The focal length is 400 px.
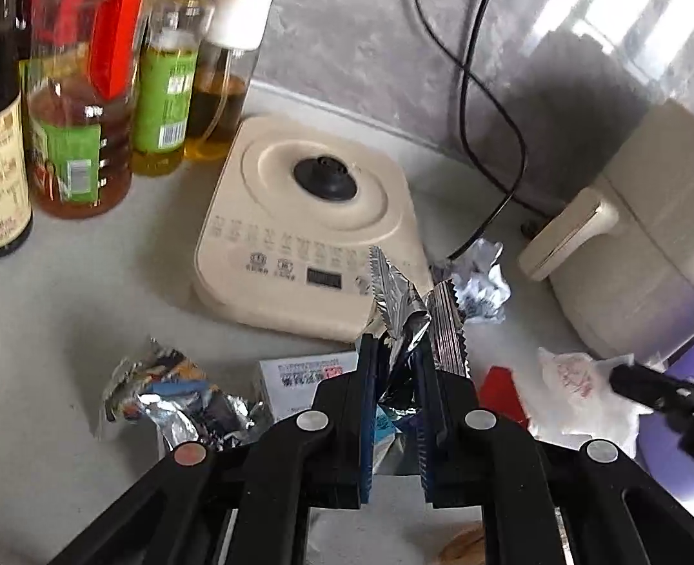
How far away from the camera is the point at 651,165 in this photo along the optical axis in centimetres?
28.7

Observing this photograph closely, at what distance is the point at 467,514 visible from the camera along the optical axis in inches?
8.22

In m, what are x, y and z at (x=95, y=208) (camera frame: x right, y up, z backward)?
(-0.179, 0.047, -0.236)

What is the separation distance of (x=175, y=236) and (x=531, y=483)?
267mm

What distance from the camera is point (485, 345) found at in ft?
1.029

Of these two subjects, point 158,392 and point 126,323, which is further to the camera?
point 126,323

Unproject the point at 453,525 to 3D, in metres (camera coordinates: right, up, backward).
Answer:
(0.059, -0.149, -0.201)

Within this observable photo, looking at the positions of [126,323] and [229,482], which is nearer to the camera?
[229,482]

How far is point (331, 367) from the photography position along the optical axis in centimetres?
22.3

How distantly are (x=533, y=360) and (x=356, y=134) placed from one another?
0.919 ft

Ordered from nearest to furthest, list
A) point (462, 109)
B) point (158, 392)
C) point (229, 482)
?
point (229, 482)
point (158, 392)
point (462, 109)

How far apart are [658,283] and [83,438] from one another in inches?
17.57

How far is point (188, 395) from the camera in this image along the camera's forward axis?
0.158 metres

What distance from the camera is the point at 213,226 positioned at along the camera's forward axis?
24.8cm

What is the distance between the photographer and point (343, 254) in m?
0.280

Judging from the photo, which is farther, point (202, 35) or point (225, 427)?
point (202, 35)

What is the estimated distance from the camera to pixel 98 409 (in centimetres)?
17.3

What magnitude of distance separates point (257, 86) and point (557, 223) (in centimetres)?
32.2

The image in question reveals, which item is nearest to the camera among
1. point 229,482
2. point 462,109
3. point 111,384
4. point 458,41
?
point 229,482

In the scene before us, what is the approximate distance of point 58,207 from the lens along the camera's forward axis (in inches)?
8.59

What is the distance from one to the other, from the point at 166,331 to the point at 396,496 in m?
0.164

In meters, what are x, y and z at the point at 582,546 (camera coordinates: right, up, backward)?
(0.041, -0.050, -0.051)

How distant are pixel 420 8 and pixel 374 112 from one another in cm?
12.0
